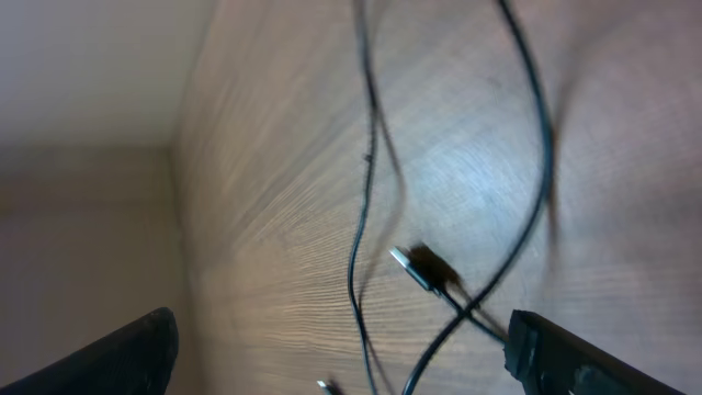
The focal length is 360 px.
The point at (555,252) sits 13.2 centimetres from the camera.
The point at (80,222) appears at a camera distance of 62.0 centimetres.
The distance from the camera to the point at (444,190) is 17.2 centimetres.
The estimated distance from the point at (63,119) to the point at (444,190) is 63.8 centimetres.
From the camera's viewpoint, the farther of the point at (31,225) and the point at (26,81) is the point at (31,225).
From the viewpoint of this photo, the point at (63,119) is 55.6 centimetres away.
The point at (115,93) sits 52.9 centimetres from the camera.
